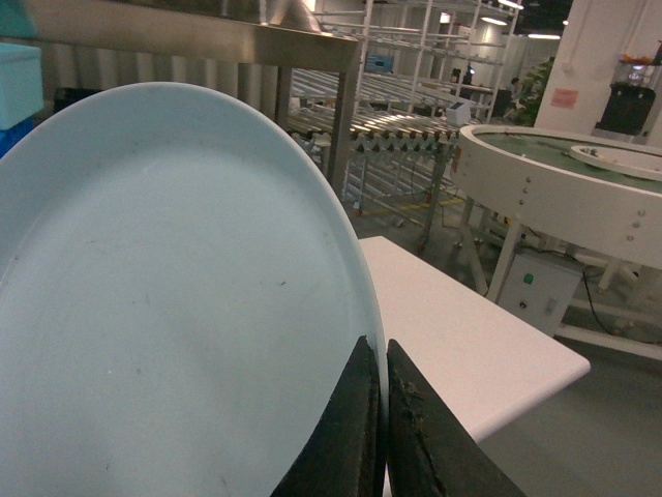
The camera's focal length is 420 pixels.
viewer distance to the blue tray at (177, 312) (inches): 5.3
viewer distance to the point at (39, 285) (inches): 5.9
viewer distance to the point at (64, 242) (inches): 5.9
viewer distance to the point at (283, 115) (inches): 58.8
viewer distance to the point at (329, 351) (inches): 4.2
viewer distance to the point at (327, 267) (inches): 4.3
